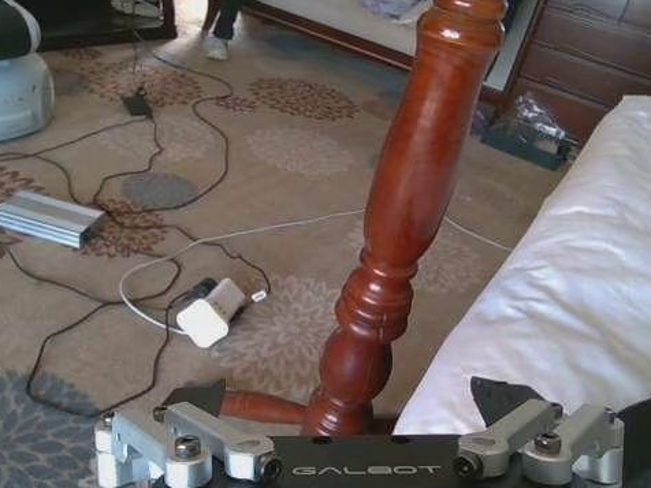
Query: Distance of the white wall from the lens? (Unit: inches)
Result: I don't see any white wall in this image.
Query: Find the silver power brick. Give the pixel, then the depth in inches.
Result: (49,216), 57.4 inches
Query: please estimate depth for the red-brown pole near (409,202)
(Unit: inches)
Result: About 25.0 inches from the camera.
